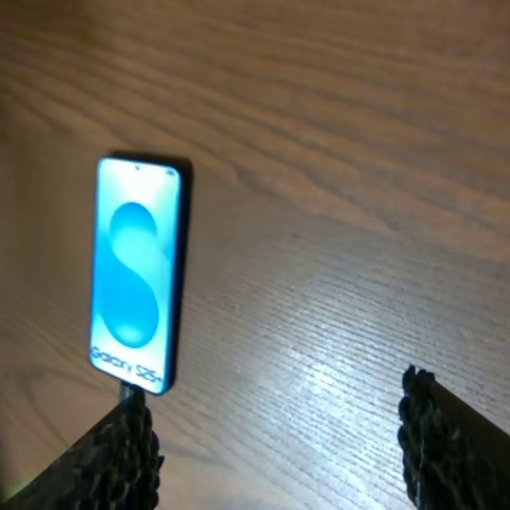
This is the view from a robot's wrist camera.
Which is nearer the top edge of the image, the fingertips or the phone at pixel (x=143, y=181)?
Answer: The phone at pixel (x=143, y=181) is closer to the top edge than the fingertips.
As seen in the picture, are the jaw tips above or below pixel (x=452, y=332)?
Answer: The jaw tips appear below pixel (x=452, y=332) in the picture.
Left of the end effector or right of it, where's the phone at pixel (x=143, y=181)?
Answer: The answer is left.
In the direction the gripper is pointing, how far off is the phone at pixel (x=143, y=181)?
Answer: 22.1cm along the approach axis.
